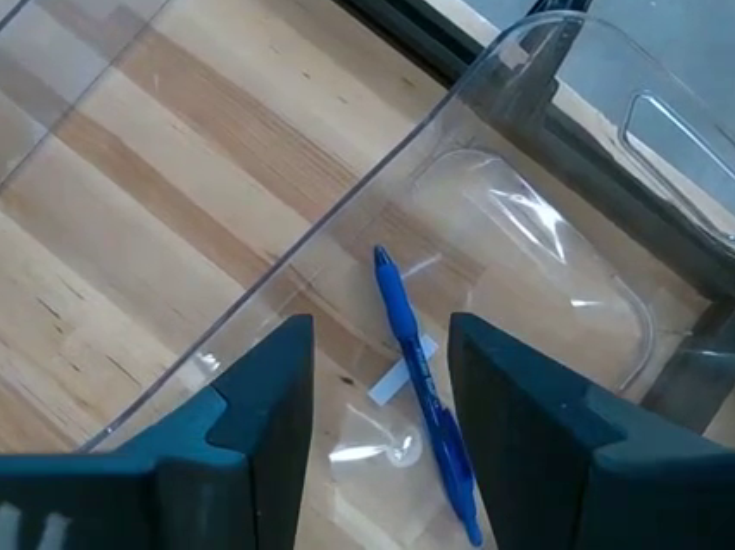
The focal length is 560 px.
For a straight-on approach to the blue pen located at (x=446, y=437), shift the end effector 40 mm to the right and 119 mm down.
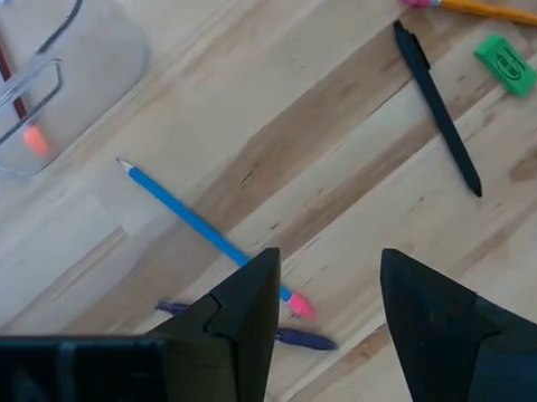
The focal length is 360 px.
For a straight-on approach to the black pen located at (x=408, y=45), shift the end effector 68 mm to the right and 75 mm up.
